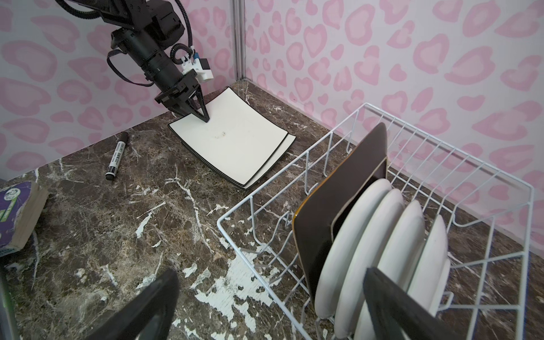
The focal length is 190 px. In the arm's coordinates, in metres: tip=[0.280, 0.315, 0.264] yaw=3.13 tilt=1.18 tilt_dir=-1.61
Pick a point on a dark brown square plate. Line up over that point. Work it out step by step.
Dark brown square plate: at (347, 182)
Spot straight below the gripper: (258, 324)
Error right in the image ≈ 0.090 m
Error up in the image ≈ 0.102 m
Image right, in the arm's axes = (cos(yaw), sin(yaw)) = (cos(3.13), sin(3.13)) = (-1.000, 0.012)
Image up, in the arm's axes = (-sin(yaw), cos(yaw)) = (-0.012, -1.000)
Move = error right · image right + error up · image up = 0.090 · (-1.000, 0.012) + 0.102 · (-0.012, -1.000) = (-0.091, -0.101) m
Goal = tip + move = (0.280, 0.315) + (-0.091, -0.101) = (0.189, 0.214) m
Distance to move = √((-0.091)² + (-0.101)²) = 0.136 m
Lined up already (within 0.02 m)? 0.136 ≥ 0.02, so no
